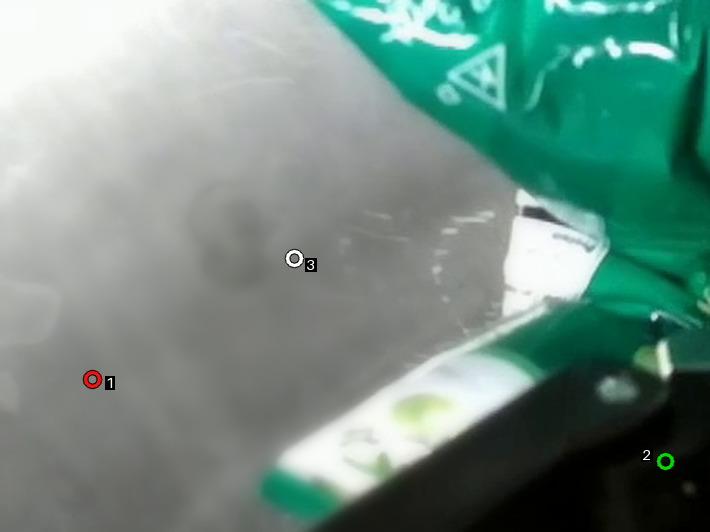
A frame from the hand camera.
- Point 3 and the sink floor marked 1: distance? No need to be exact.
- The 3D distance between point 3 and the sink floor marked 1 comes to 6 centimetres.
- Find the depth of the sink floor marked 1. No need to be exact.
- From the look of it, the sink floor marked 1 is 28 centimetres from the camera.
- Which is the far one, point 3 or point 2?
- Between point 2 and point 3, the one that lies farther from the camera is point 3.
